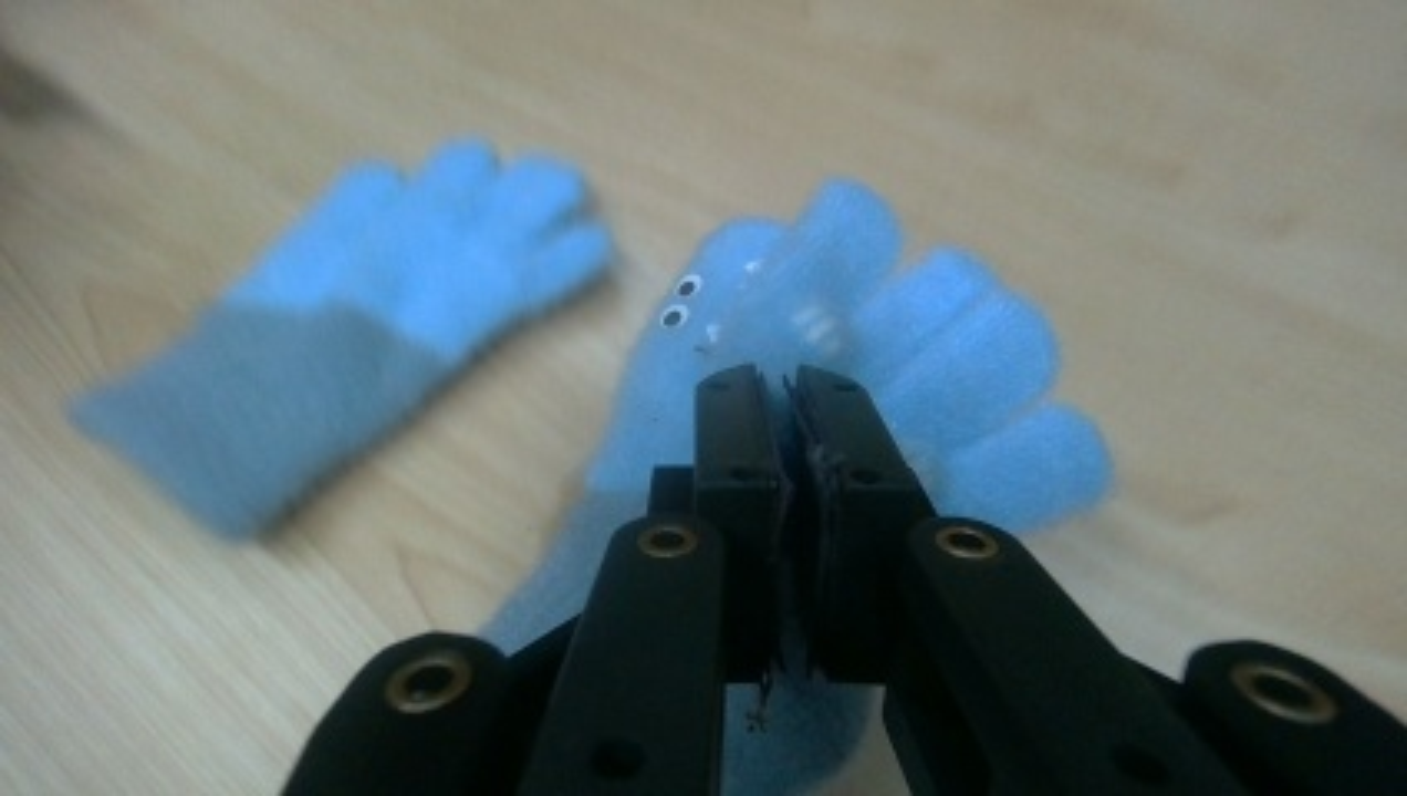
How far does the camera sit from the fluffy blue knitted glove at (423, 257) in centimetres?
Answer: ~19 cm
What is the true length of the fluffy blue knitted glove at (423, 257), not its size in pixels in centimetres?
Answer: ~13 cm
